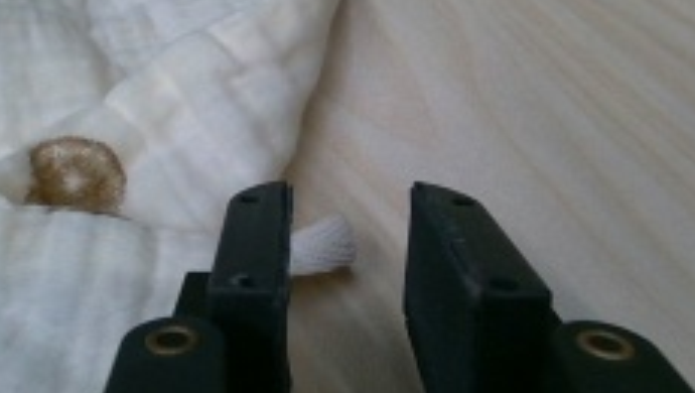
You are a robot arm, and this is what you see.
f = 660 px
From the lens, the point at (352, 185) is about 14 centimeters away.
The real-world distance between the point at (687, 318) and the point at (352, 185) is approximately 7 centimeters.
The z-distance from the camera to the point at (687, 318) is 13 centimeters.
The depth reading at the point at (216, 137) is 12 centimeters.
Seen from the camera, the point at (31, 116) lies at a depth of 14 centimeters.
